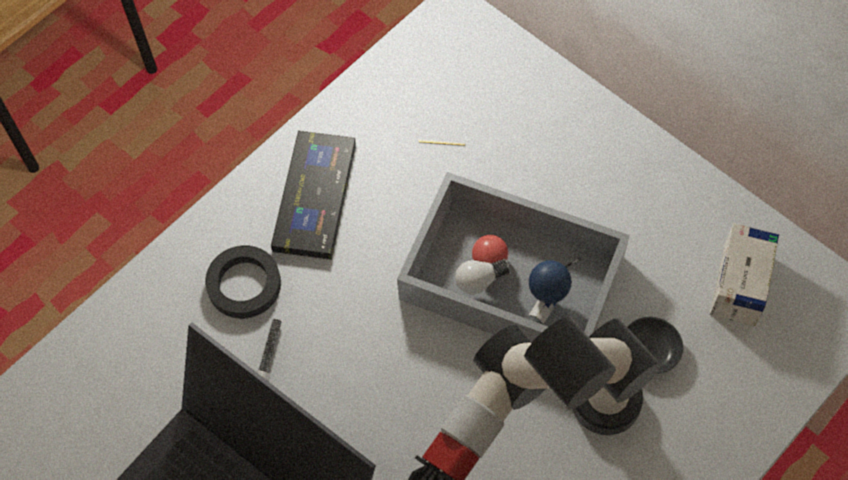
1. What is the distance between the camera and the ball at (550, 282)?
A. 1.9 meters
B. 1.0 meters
A.
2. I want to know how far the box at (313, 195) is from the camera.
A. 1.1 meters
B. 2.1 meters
B.
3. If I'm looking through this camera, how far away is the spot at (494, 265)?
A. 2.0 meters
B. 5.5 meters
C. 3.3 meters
A.
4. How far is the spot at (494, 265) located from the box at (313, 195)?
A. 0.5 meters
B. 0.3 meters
B.
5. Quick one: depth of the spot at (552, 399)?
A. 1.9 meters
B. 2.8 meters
A.
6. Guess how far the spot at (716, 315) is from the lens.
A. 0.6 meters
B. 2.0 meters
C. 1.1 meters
B.
